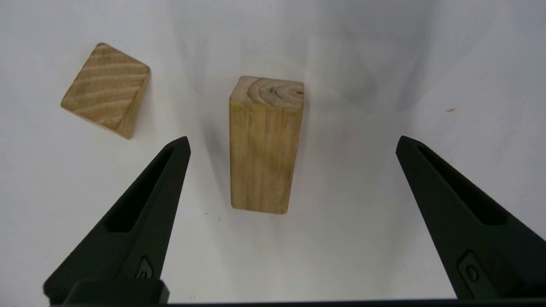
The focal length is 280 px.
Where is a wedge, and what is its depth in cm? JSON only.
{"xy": [106, 89], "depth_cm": 12.4}
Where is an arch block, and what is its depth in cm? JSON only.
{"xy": [264, 145], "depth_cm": 11.5}
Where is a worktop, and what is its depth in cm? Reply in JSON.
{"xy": [362, 213], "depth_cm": 17.8}
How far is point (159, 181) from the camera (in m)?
0.09
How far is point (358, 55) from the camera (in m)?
0.12
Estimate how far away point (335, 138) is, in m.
0.15
